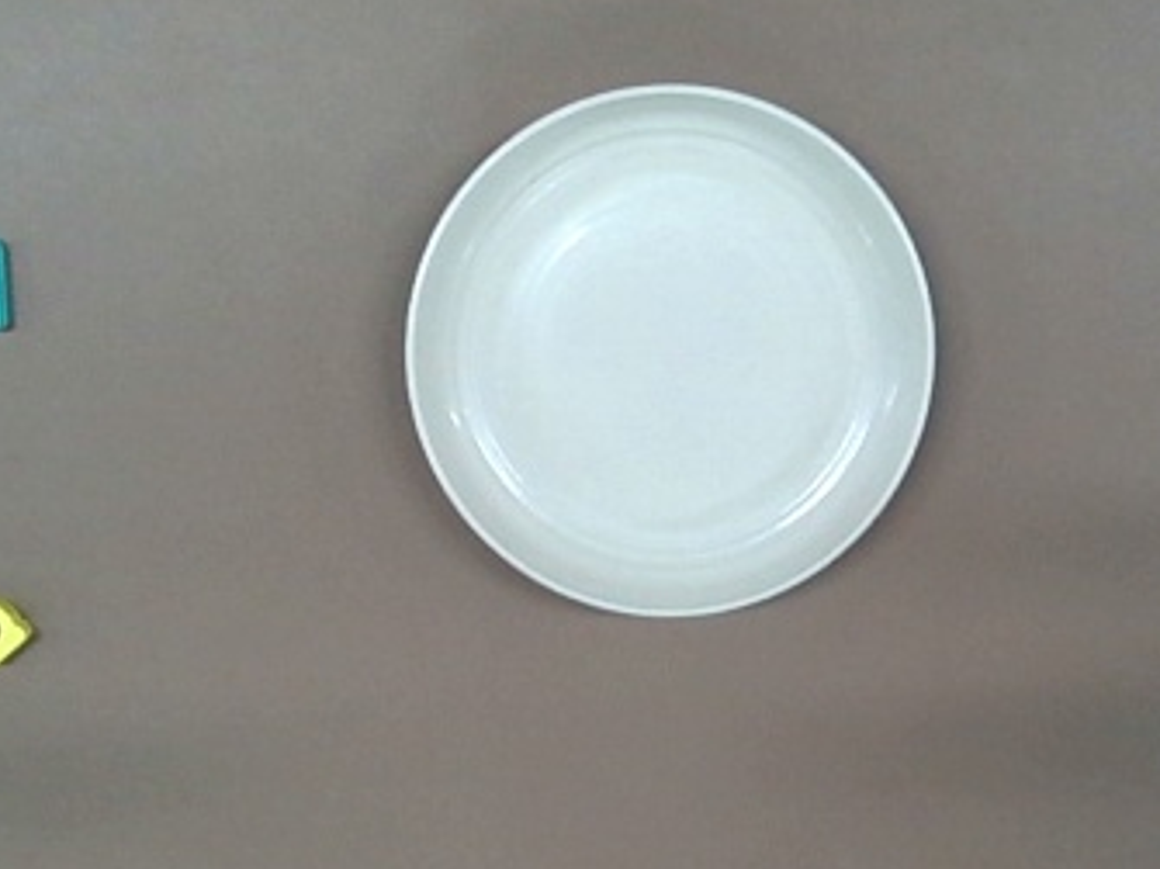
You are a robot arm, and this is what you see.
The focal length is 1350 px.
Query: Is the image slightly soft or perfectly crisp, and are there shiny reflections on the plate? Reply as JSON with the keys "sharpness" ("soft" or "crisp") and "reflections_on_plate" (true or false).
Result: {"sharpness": "soft", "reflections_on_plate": true}
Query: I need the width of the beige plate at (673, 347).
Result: That'd be about 201 mm.
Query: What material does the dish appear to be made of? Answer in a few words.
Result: Glazed ceramic or glossy plastic
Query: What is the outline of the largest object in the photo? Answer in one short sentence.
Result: Its outline is round.
